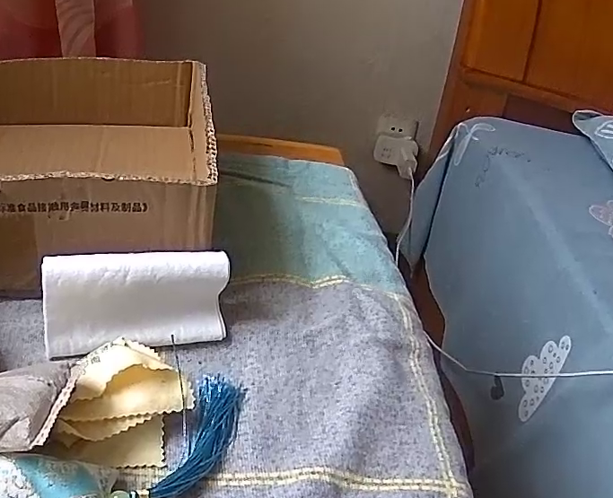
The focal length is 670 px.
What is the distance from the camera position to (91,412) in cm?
27.7

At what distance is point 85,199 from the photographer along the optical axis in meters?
0.335

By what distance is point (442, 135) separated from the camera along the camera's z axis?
1.243m

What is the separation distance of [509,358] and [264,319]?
583 millimetres

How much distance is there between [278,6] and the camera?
48.16 inches

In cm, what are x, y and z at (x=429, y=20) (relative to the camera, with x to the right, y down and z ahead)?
(25.4, -46.1, 126.6)

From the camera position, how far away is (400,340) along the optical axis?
38.0cm

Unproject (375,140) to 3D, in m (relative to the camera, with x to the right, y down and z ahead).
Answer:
(0.148, -0.230, 1.391)

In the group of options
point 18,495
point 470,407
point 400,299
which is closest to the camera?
point 18,495

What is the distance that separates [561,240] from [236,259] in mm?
549

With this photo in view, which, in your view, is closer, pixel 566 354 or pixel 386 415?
pixel 386 415

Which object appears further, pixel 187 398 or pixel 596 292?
pixel 596 292

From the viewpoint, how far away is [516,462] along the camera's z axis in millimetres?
781

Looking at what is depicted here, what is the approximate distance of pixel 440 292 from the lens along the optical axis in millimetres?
1133

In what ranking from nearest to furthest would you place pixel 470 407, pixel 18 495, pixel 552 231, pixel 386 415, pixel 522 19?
pixel 18 495, pixel 386 415, pixel 552 231, pixel 470 407, pixel 522 19

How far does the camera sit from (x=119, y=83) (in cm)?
54.0

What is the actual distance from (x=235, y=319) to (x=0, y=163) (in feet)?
0.783

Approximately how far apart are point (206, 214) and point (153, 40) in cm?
96.6

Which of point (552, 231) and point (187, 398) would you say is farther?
point (552, 231)

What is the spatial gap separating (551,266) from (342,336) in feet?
1.717

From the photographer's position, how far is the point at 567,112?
1172 mm

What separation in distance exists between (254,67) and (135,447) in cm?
108.9

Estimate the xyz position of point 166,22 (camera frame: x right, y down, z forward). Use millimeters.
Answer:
(-244, -436, 1199)
